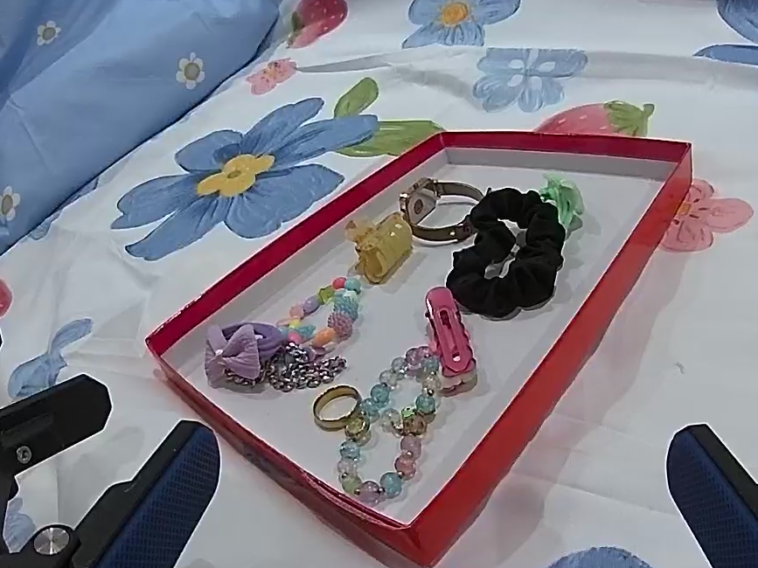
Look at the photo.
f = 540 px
Q1. Pick the larger one by real-world size: the purple flower clip at pixel x=236, y=350 or the black scrunchie.
A1. The black scrunchie

Q2. Relative to the purple flower clip at pixel x=236, y=350, where is the black scrunchie at pixel x=527, y=283 along the camera's left/right, up/down and forward/back axes? I need it in cm.
A2. Right by 14.6 cm; up by 3.4 cm; forward by 0.4 cm

Q3. To get the pink clip at pixel x=450, y=342 over to the purple flower clip at pixel x=236, y=350, would it have to go right or left in the image?
A3. Left

